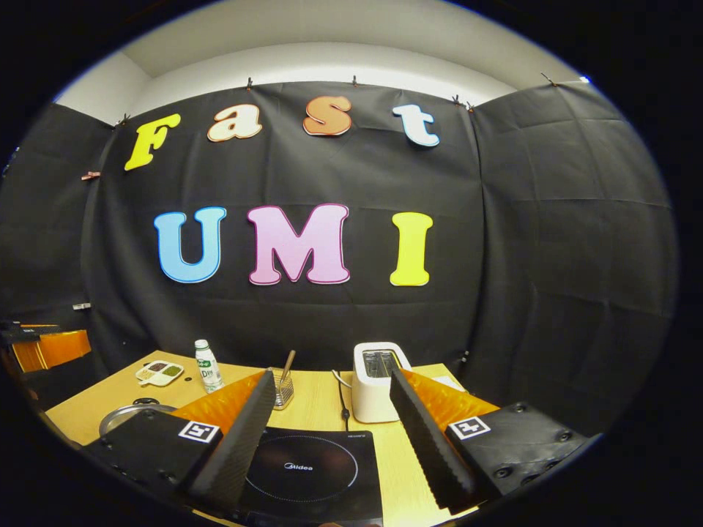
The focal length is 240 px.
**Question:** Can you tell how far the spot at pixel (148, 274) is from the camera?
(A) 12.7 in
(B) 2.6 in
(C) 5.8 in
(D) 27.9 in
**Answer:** D

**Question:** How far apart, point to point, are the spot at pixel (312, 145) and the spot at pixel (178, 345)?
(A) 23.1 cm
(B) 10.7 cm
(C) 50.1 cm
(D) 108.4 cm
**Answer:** D

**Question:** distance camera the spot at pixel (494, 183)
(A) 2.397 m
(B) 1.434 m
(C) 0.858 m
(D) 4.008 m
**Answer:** C

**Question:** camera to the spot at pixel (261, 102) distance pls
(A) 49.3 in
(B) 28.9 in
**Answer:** B

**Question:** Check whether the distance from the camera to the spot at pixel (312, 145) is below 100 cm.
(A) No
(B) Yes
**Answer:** B

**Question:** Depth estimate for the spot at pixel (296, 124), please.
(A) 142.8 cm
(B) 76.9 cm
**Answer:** B

